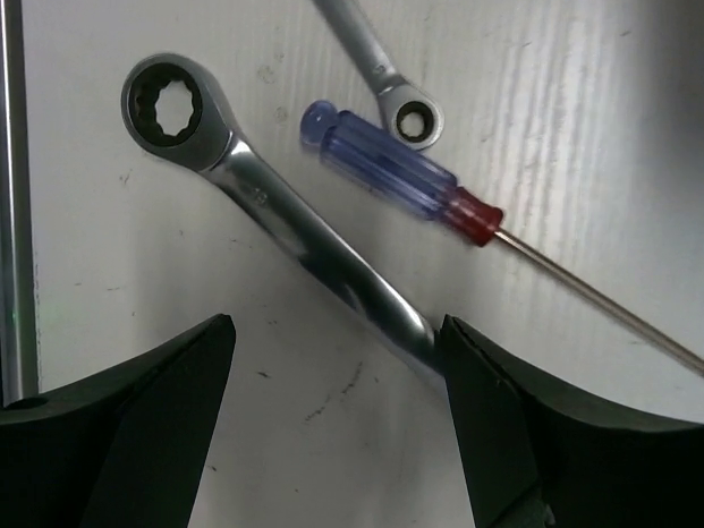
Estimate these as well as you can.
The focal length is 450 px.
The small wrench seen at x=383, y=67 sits 15.1 cm from the camera.
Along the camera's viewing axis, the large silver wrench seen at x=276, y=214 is 16.5 cm out.
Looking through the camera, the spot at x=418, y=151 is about 15.4 cm away.
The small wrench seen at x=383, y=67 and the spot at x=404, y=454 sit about 14.4 cm from each other.
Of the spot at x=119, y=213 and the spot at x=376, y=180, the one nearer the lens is the spot at x=376, y=180.
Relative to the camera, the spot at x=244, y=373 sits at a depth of 17.9 cm.
